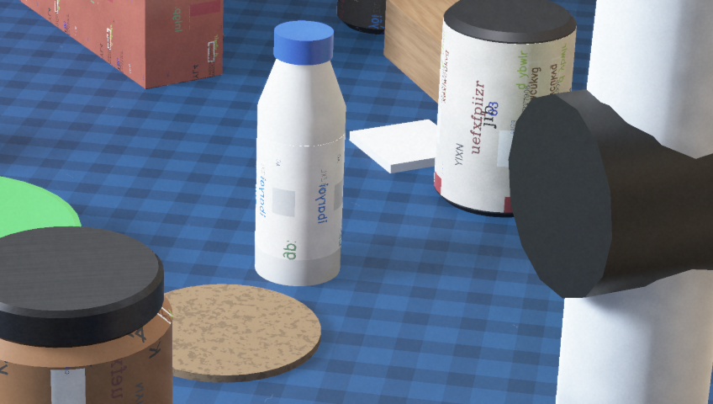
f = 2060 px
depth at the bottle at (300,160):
1045 mm.
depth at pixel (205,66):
1339 mm.
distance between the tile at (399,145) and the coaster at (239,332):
256 mm.
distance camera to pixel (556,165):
761 mm.
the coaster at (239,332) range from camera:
1017 mm.
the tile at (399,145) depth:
1238 mm.
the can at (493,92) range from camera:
1128 mm.
